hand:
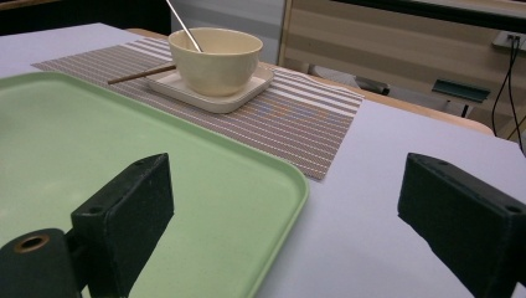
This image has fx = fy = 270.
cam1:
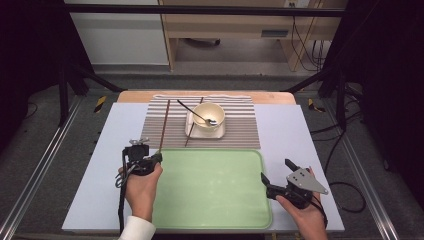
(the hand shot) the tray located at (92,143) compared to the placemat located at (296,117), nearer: The tray
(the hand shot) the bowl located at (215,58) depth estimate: 12.0 inches
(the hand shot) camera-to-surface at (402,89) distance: 55.3 inches
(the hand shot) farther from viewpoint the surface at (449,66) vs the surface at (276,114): The surface at (449,66)
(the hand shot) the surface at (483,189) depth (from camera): 2.9 inches
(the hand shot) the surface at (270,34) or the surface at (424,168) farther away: The surface at (270,34)
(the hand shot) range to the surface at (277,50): 59.8 inches
